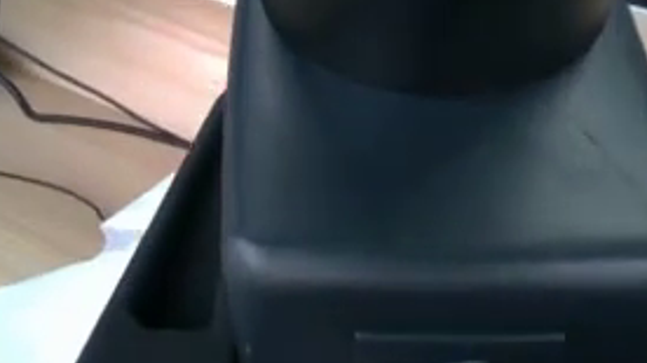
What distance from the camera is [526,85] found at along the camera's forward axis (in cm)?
6.9

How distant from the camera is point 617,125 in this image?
6.7 centimetres

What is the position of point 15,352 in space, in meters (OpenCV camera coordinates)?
(-0.090, 0.050, 0.232)

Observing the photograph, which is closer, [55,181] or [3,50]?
[55,181]

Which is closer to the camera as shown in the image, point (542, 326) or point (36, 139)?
point (542, 326)

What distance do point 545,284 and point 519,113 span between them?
1.5 centimetres

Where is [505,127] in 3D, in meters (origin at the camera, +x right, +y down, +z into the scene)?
(0.016, -0.005, 0.067)

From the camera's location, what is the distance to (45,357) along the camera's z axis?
234 millimetres

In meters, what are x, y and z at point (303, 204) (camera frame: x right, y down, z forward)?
(-0.001, 0.002, 0.063)

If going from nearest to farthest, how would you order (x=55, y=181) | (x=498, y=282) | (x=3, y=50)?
(x=498, y=282), (x=55, y=181), (x=3, y=50)

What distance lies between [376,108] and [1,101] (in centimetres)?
54.0

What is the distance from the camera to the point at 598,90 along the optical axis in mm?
69

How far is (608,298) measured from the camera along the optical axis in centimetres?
6.2

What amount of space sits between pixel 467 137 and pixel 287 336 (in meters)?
0.023

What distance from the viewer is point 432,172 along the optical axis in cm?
6.5

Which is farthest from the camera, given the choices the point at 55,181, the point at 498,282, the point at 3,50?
the point at 3,50

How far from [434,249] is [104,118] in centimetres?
50.7

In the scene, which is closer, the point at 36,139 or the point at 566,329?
the point at 566,329

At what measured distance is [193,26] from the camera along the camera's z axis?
1.588 ft

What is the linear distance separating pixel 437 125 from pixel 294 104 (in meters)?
0.013

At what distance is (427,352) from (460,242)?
0.012m

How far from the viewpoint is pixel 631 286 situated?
61mm

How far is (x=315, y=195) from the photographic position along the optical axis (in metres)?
0.063
